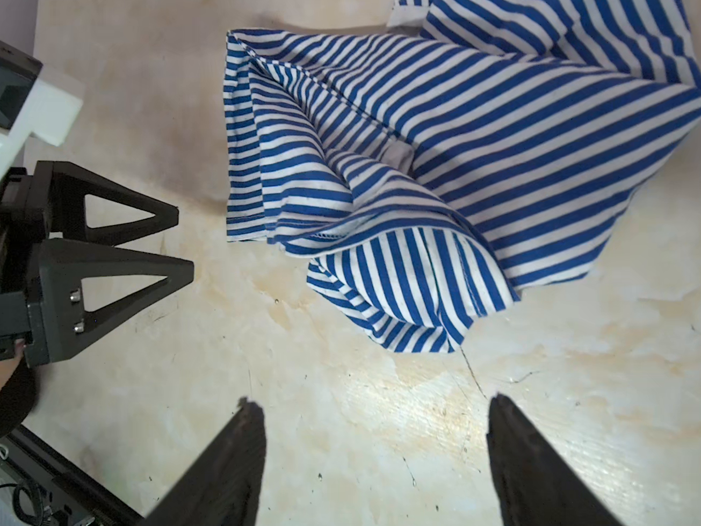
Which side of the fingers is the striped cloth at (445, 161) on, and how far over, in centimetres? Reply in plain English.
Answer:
The sideways correction needed to align the end effector with the striped cloth at (445, 161) is 4.1cm right.
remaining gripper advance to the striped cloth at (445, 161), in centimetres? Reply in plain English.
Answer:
Projected onto the approach axis, the distance from the fingertips to the striped cloth at (445, 161) comes to 12.9cm.
